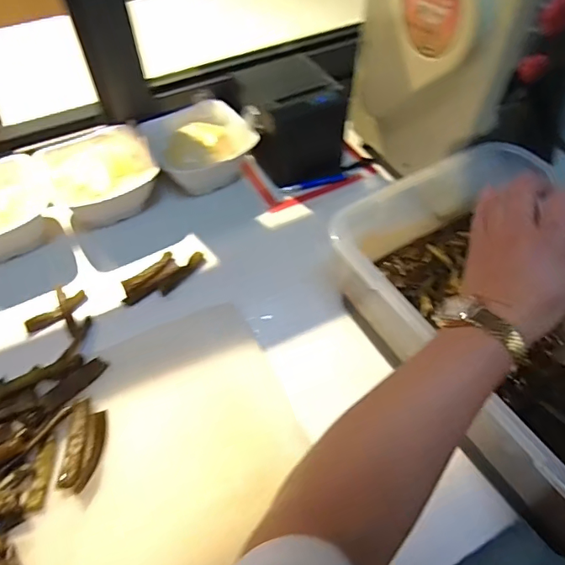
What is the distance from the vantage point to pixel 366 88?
710mm

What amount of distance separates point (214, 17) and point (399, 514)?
676 millimetres

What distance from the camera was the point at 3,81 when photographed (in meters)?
0.81

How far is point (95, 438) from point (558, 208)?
0.47 m

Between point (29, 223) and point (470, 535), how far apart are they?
677 mm

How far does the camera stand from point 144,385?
535mm

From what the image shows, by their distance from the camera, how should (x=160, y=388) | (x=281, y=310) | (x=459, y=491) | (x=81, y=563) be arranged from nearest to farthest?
(x=81, y=563) → (x=459, y=491) → (x=160, y=388) → (x=281, y=310)

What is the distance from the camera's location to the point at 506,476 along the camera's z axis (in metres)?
0.45

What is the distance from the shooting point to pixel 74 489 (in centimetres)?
45.8

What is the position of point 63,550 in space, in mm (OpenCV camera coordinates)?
(-197, 241, 430)

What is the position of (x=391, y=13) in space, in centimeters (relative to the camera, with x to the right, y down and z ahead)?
(13.1, -32.4, 57.7)

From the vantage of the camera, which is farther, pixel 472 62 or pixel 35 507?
pixel 472 62

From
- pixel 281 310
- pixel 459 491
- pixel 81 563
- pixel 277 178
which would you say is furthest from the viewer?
pixel 277 178

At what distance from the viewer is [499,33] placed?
48.5 centimetres

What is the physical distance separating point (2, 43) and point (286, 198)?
609mm

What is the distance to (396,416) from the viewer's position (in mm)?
306

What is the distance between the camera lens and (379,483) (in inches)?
11.12

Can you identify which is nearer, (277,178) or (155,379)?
(155,379)

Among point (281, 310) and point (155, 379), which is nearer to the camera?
point (155, 379)

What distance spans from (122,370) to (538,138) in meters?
0.69

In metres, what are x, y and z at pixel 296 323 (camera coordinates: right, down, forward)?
(0.018, 0.054, 0.628)

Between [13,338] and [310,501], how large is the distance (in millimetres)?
467

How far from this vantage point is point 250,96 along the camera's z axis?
754mm
